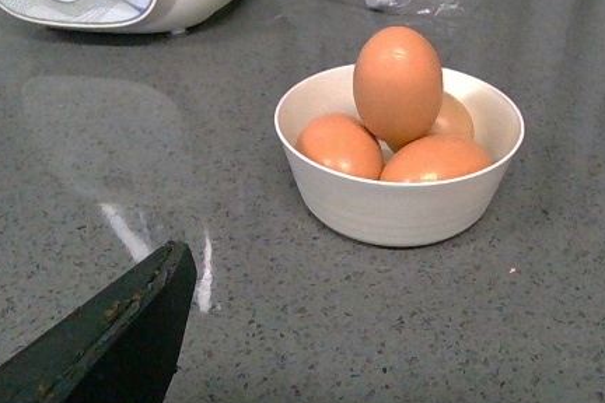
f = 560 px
finger-to-white bowl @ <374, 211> gap	133 millimetres
lens-to-egg @ <334, 140> distance	260 millimetres
left/right shift for the egg @ <334, 140>	23 millimetres left
